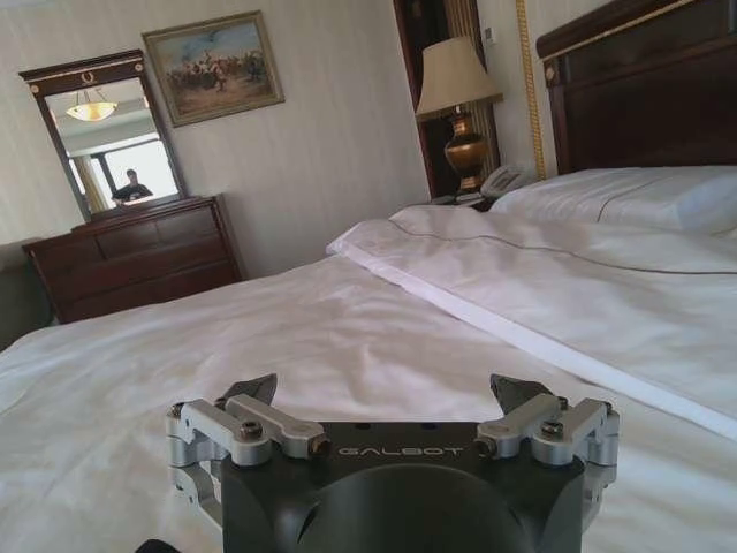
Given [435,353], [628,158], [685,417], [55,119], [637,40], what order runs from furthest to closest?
[55,119], [628,158], [637,40], [435,353], [685,417]

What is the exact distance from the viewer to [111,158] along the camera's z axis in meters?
3.06

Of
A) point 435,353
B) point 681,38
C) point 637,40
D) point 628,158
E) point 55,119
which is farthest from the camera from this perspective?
point 55,119

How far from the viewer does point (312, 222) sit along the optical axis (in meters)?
3.48

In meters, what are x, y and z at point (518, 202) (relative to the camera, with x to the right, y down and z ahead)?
(0.530, -0.264, 1.534)

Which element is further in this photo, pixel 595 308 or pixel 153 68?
pixel 153 68

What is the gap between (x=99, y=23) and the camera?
290.1 centimetres

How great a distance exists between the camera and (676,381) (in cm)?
41.7

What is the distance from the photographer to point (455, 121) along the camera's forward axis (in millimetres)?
2257

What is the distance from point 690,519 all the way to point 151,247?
2972 mm

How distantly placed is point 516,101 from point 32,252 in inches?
111.89

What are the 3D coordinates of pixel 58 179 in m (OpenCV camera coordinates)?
(-2.071, -0.684, 3.038)

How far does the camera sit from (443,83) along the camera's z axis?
209.0cm

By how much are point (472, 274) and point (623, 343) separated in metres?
0.34

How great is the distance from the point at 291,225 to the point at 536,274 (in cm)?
290.7

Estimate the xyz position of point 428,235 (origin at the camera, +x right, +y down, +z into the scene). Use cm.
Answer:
(18.7, -12.5, 128.4)

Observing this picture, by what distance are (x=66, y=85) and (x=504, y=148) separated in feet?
9.13

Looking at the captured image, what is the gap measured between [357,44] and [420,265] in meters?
2.83

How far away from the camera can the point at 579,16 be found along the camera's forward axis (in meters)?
1.53

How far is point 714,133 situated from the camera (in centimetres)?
122.1

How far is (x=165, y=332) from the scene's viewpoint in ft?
3.64

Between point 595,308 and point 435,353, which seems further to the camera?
point 435,353

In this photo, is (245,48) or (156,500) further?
(245,48)
